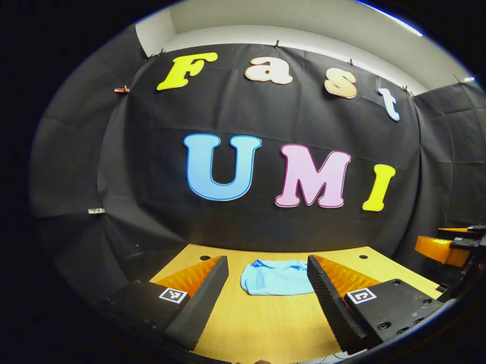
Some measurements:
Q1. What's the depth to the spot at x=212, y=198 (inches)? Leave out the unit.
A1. 26.9

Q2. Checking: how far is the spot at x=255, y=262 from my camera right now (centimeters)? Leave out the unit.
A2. 62.1

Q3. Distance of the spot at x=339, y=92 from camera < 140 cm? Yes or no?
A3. Yes.

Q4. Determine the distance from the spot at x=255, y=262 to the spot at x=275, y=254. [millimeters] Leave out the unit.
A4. 161

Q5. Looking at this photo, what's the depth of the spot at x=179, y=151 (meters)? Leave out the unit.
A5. 0.658

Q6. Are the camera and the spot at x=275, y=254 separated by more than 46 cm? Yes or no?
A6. Yes.

